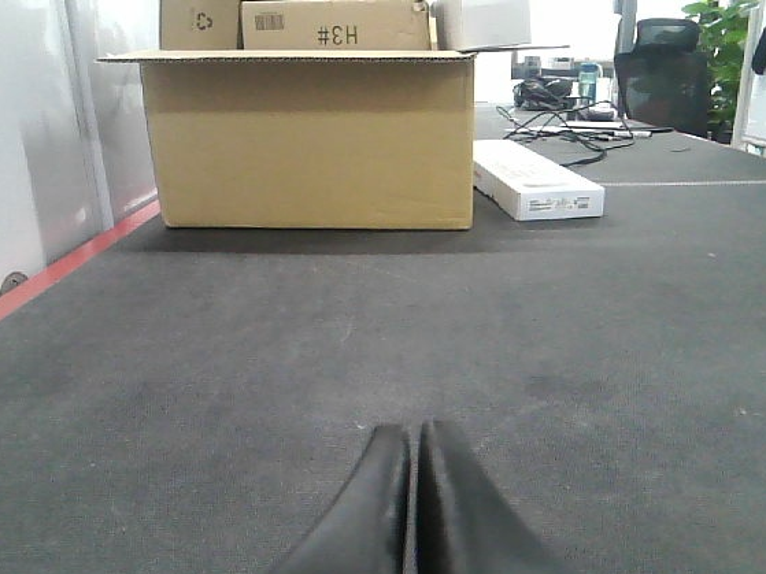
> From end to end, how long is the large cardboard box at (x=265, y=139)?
~0.441 m
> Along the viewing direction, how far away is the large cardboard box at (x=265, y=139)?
~0.926 m
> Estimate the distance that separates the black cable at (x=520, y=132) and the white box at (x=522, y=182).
~1.038 m
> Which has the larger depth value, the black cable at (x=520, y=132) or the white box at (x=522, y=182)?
the black cable
